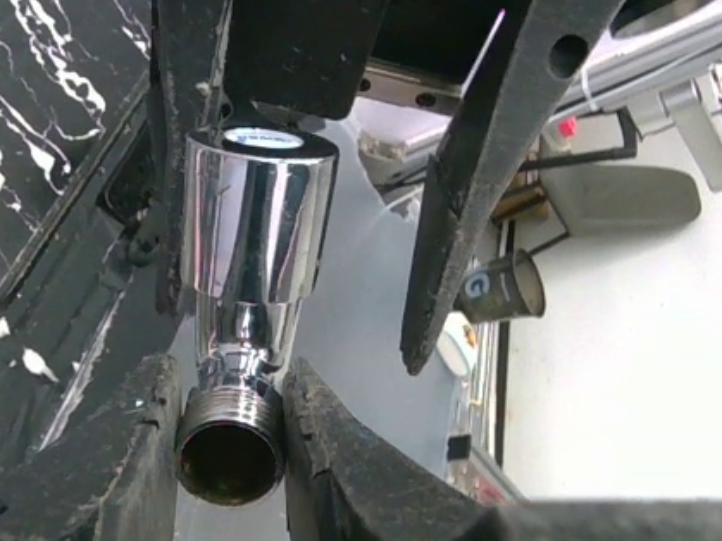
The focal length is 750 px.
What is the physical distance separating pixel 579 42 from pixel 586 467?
8.267ft

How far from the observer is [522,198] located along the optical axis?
3232mm

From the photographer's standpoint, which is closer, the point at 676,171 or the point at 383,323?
the point at 383,323

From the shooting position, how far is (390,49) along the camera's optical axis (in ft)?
0.68

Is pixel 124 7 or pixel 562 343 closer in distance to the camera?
pixel 124 7

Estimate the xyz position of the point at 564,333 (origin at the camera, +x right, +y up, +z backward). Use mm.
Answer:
(742, -235, -2921)

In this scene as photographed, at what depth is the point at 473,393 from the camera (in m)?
0.95

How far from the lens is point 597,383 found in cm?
271.3

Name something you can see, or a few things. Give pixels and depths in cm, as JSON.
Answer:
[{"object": "chrome faucet", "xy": [255, 226], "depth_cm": 13.0}]

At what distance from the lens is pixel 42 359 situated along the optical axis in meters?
0.43

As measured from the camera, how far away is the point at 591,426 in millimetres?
2605

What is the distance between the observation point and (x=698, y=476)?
7.715 ft

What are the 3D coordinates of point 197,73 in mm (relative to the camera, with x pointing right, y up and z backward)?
(-36, 44, -163)

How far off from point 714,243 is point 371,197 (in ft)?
7.91

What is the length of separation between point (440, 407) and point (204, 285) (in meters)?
0.75

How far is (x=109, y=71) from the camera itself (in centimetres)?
55.7

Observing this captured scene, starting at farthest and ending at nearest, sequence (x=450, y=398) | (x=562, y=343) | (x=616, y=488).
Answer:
(x=562, y=343)
(x=616, y=488)
(x=450, y=398)

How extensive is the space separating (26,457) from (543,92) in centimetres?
36.2
